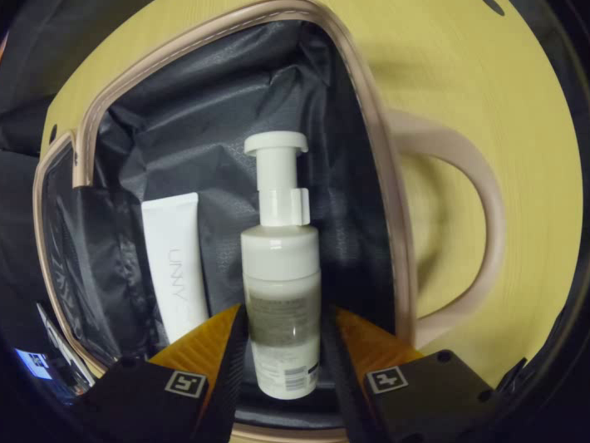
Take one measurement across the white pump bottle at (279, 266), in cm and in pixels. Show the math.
Physical size: about 3.4 cm
Edge pixels: (241, 268), (320, 264)
Apparent size = sqrt((320 - 241)^2 + (268 - 264)^2) = 79 px
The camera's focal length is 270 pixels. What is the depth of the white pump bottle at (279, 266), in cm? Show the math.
Depth = focal length * physical size / apparent size = 270 * 3.4 / 79 = 11.6 cm
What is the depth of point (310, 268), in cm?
11.3
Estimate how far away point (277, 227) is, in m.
0.114
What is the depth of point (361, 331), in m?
0.100
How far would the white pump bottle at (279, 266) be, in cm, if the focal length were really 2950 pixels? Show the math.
Depth = focal length * physical size / apparent size = 2950 * 3.4 / 79 = 127.0 cm
